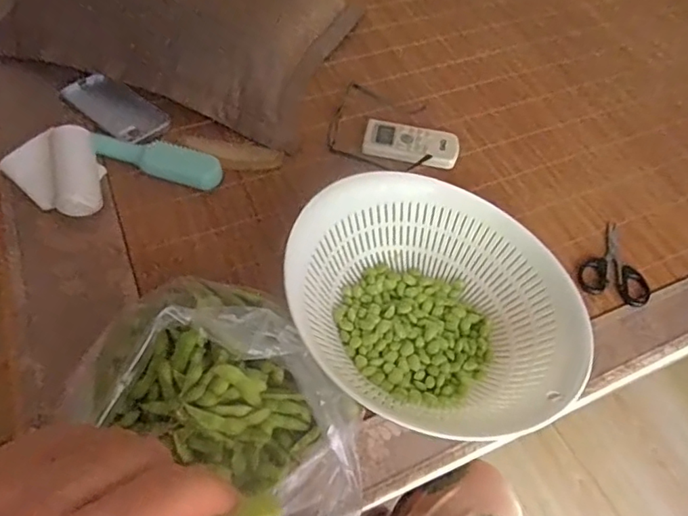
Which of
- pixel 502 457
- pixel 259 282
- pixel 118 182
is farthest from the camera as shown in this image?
pixel 502 457

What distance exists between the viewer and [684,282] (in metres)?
0.62

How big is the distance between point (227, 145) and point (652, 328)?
0.55m

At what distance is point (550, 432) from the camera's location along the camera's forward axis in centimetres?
97.6

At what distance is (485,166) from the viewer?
710 millimetres

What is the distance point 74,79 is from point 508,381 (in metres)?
0.69

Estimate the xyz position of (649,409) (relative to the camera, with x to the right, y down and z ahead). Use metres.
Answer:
(0.568, 0.281, 1.001)

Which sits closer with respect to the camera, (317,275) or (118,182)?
(317,275)

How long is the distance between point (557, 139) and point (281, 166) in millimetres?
391

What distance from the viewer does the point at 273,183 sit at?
66.9 centimetres

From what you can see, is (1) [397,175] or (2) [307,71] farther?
(2) [307,71]

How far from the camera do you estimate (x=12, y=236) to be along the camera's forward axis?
59.7 centimetres

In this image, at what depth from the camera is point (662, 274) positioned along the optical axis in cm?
62.6

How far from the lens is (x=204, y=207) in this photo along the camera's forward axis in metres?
0.64

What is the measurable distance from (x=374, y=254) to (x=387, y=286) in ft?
0.12

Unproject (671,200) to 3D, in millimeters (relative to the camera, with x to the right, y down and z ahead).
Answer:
(423, -74, 697)

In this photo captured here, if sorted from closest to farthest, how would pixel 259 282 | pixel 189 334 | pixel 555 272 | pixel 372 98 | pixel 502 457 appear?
pixel 189 334 → pixel 555 272 → pixel 259 282 → pixel 372 98 → pixel 502 457

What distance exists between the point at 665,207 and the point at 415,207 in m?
0.35

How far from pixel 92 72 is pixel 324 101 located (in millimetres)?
331

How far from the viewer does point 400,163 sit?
26.85 inches

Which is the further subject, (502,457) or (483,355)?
(502,457)

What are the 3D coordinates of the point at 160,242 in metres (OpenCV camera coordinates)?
(-0.208, -0.018, 0.611)

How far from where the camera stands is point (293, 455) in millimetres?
475
